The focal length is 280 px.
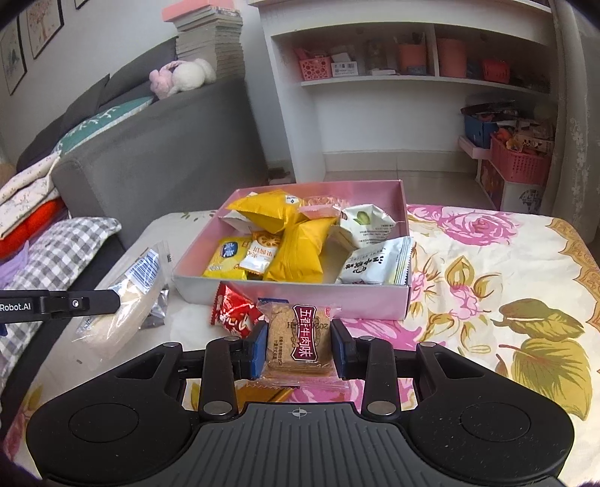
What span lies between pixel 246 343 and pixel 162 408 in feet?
0.170

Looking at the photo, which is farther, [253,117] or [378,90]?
[253,117]

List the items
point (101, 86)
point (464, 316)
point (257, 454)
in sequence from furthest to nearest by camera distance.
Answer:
point (101, 86)
point (464, 316)
point (257, 454)

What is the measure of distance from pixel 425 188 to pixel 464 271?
88.7 centimetres

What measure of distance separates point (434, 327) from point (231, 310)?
0.194 metres

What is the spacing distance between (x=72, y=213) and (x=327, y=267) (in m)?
0.656

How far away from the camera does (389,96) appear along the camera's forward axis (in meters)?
0.973

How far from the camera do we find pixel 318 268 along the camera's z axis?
0.877 ft

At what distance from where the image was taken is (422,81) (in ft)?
2.899

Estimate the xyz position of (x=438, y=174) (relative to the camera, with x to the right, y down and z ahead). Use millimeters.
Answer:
(618, -378, 1107)

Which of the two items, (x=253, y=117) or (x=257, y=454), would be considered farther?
(x=253, y=117)

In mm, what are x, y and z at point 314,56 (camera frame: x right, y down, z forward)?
(47, -707, 793)

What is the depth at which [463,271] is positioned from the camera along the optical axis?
276 millimetres

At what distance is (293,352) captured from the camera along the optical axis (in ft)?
0.410

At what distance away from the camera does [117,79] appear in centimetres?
86.4

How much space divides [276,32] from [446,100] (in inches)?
29.37

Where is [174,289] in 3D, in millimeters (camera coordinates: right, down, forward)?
(-169, 40, 346)

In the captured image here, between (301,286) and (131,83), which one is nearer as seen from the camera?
(301,286)

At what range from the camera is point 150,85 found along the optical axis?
0.724m

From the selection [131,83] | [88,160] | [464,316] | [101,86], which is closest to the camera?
[464,316]

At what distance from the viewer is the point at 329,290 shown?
0.241 m

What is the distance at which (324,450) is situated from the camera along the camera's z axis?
0.145 ft

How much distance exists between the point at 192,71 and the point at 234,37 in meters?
0.311
